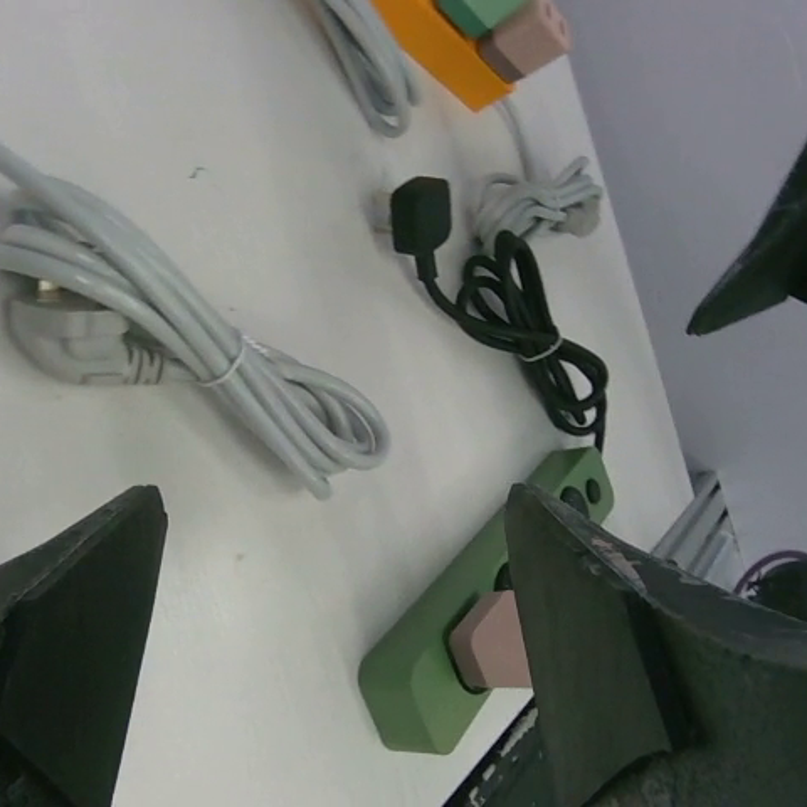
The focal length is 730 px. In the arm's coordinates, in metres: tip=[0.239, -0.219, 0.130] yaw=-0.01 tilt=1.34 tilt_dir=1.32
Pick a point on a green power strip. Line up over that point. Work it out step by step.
Green power strip: at (422, 705)
Where the gripper would land: (59, 558)
Error right in the image ≈ 0.151 m
Error up in the image ≈ -0.047 m
Image right, in the arm's axes = (cos(yaw), sin(yaw)) = (cos(-0.01), sin(-0.01)) = (1.000, -0.010)
Image up, in the arm's axes = (-sin(yaw), cos(yaw)) = (0.010, 1.000)
Move = error right × image right + error up × image up = 0.151 × (1.000, -0.010) + (-0.047) × (0.010, 1.000) = (0.151, -0.049) m
Goal = tip + move = (0.239, -0.219) + (0.151, -0.049) = (0.390, -0.268) m
Distance to move = √(0.151² + (-0.049)²) = 0.159 m
Lined up to begin with (within 0.02 m)? 0.159 ≥ 0.02, so no
